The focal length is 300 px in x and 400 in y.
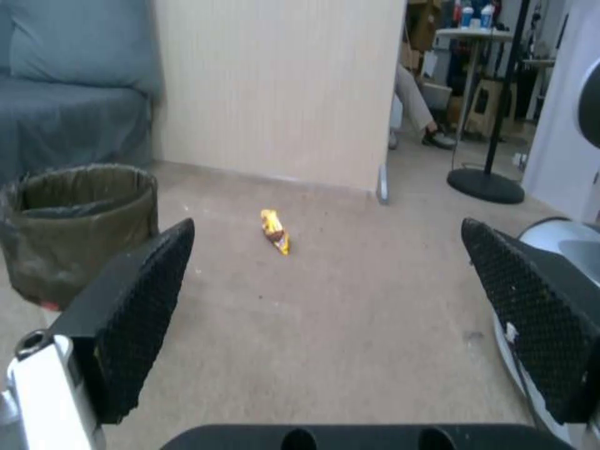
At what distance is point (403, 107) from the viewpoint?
268.5 centimetres

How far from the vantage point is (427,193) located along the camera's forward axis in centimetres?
169.6

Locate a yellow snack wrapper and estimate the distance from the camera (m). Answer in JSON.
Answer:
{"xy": [276, 231], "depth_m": 1.094}

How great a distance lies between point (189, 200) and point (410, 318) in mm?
958

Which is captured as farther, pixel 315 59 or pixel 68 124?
pixel 315 59

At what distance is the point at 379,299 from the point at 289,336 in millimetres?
295

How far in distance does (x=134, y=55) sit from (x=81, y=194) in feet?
3.233

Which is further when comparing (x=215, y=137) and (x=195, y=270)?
(x=215, y=137)

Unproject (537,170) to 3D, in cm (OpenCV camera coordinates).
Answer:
(133.9, -24.1, 170.5)

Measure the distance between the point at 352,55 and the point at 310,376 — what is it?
3.806ft

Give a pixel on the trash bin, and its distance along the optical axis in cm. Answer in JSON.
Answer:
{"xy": [77, 227], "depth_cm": 48.5}

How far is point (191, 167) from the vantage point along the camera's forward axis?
1.692m

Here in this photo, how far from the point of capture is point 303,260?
1002 mm

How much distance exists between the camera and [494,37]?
2.449 metres

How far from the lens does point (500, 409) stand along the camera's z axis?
61.3 centimetres

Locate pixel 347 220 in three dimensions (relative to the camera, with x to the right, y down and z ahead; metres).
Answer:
(0.202, -0.019, 1.293)

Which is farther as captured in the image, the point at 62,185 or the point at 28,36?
the point at 28,36

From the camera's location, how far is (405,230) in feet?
4.154

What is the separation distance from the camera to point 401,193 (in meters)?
1.652
